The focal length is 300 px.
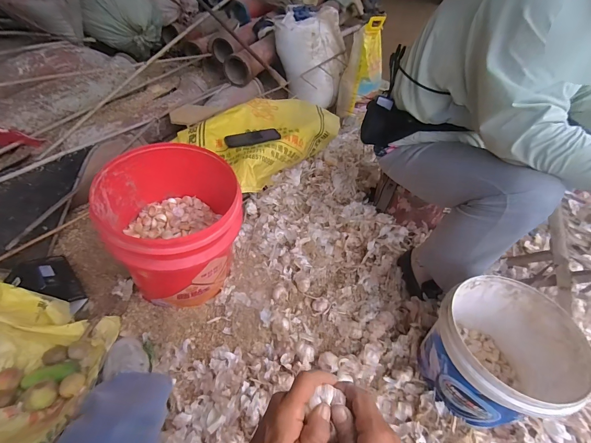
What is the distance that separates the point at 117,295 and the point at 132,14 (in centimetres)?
136.3

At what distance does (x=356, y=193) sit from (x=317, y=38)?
866 mm

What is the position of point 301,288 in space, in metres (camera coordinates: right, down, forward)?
(0.018, 0.200, 0.904)

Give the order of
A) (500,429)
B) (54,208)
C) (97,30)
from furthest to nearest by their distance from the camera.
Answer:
(97,30) → (54,208) → (500,429)

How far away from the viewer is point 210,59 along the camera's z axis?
1761mm

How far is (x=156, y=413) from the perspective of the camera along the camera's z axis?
1.726ft

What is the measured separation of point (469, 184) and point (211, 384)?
2.439ft

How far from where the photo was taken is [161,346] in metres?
0.764

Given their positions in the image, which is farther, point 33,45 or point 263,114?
point 33,45

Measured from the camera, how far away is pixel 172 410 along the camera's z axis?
0.660 m

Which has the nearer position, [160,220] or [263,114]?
[160,220]

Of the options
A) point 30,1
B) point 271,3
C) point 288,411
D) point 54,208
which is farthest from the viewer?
point 271,3

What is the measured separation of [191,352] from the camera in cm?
76.8

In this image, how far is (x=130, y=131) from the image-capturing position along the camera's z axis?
114.7 cm

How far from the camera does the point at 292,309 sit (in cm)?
84.8

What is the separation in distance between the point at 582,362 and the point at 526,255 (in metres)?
0.461

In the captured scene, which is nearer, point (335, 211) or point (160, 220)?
point (160, 220)

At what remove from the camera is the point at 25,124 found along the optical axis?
3.983 ft

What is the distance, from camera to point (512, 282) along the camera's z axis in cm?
68.7

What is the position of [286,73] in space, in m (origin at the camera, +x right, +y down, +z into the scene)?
(-0.049, -0.795, 1.631)

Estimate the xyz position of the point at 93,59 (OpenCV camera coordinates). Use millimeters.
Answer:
(-950, -761, 1428)

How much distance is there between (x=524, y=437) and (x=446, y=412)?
0.170 meters

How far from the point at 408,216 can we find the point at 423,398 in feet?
1.823
